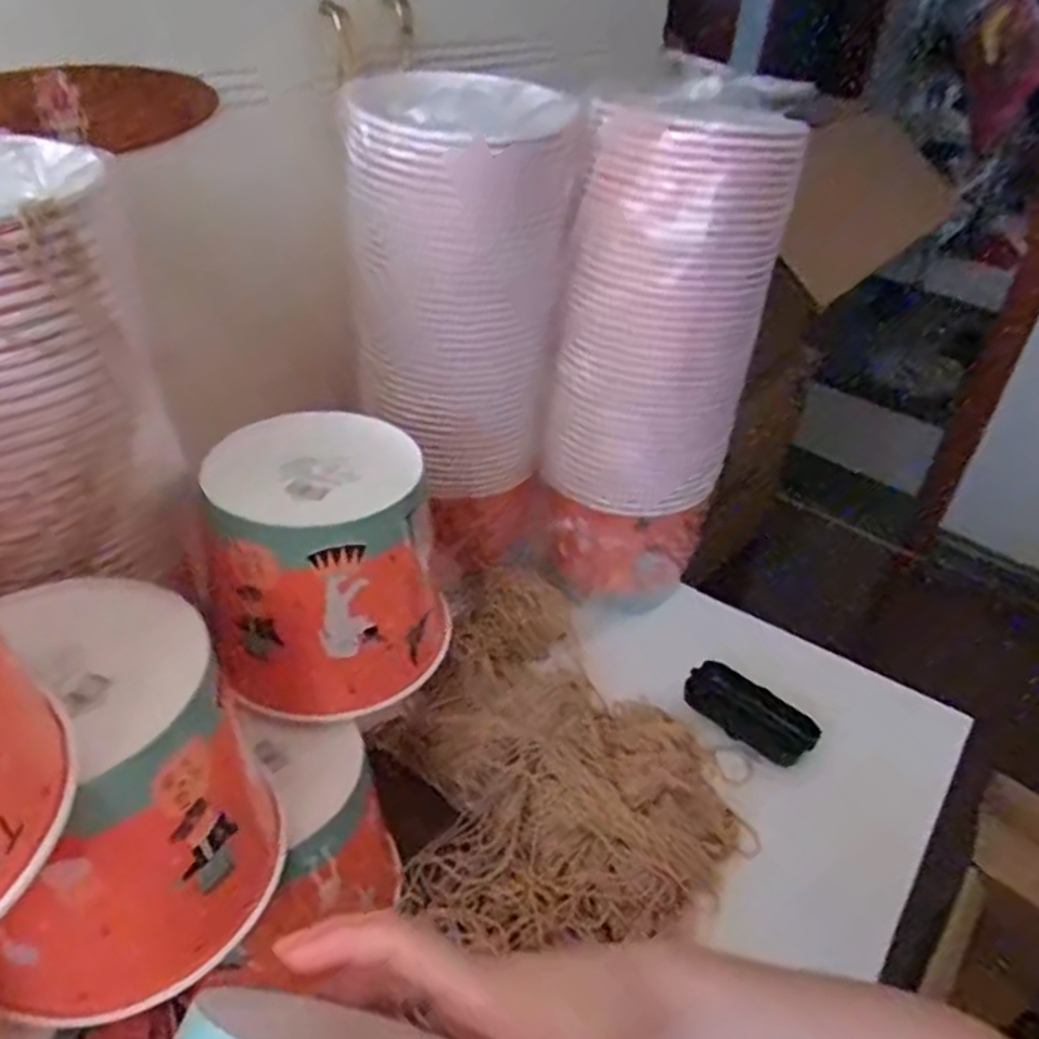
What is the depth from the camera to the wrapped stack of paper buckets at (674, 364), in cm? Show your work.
Edges: (705, 59), (624, 605)
Real size parallel to the image plane: about 46.6 cm
Size in the image = sqrt((705 - 624)^2 + (605 - 59)^2) = 552 px
Focal length: about 830 px
Distance = focal length * real size / size in the image = 830 * 46.6 / 552 = 70.1 cm
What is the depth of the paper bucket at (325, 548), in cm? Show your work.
Edges: (325, 412), (325, 721)
Real size parallel to the image plane: about 19.2 cm
Size in the image = 721 - 412 = 309 px
Distance = focal length * real size / size in the image = 830 * 19.2 / 309 = 51.6 cm
